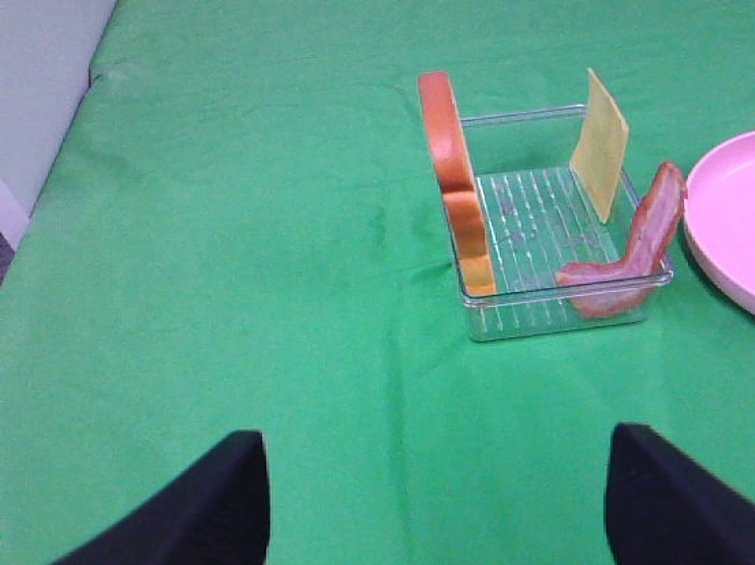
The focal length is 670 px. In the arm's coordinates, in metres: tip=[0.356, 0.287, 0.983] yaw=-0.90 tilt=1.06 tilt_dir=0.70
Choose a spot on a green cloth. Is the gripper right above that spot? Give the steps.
Green cloth: at (232, 265)
Going straight down, the gripper lands: below the picture
Gap right in the picture: about -0.158 m
Gap up in the picture: about 0.286 m
Picture right, in the arm's axes = (cos(yaw), sin(yaw)) = (cos(-0.90), sin(-0.90)) = (0.622, -0.783)
Picture up, in the arm's axes = (-sin(yaw), cos(yaw)) = (0.783, 0.622)
Move = gap right * picture right + gap up * picture up = -0.158 * (0.622, -0.783) + 0.286 * (0.783, 0.622) = (0.126, 0.302) m
Goal = tip + move = (0.356, 0.287) + (0.126, 0.302) = (0.482, 0.589) m
Distance to move = sqrt(0.126^2 + 0.302^2) = 0.327 m
Lined up (within 0.02 m)? 0.327 >= 0.02, so no
